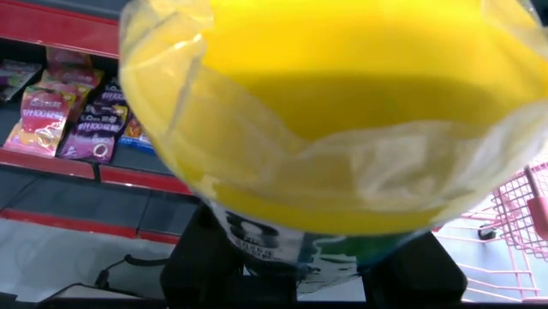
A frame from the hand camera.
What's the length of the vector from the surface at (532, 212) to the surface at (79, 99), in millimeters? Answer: 1016 mm
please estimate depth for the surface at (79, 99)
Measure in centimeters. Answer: 69.1 cm
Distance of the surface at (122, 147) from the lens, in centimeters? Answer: 66.5 cm
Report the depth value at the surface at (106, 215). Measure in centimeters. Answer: 96.6 cm
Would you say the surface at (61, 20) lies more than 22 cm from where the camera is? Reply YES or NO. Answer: YES
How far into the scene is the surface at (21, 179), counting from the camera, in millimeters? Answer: 973 mm
